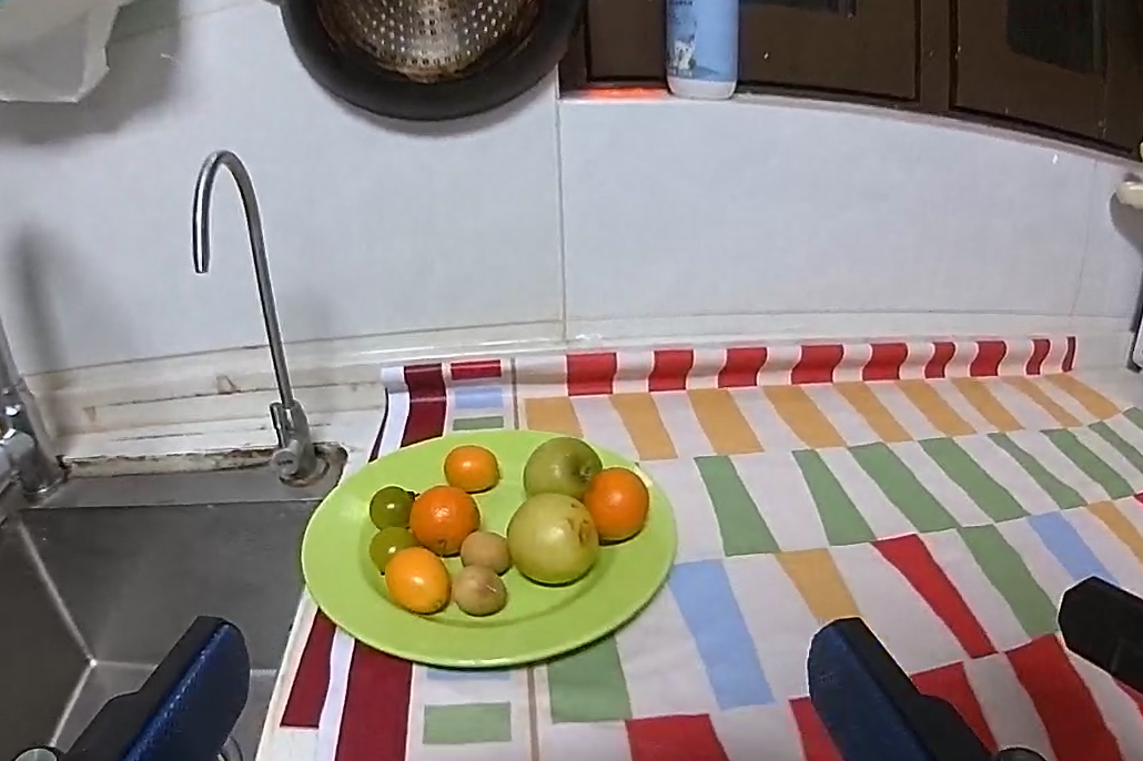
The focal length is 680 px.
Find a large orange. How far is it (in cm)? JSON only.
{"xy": [613, 498], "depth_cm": 38.3}
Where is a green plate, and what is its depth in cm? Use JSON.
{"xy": [545, 623], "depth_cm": 33.8}
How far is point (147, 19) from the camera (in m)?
0.426
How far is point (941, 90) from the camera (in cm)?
54.1
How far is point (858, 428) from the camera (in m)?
0.518
